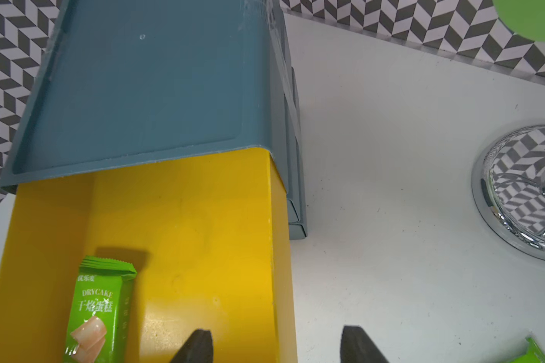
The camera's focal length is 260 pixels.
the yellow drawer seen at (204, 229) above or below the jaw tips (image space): Above.
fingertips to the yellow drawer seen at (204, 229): 119 millimeters.
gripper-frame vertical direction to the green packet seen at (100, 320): Down.
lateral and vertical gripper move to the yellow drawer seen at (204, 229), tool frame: 39 millimeters left, 34 millimeters down.
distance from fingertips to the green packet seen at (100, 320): 159 millimeters.
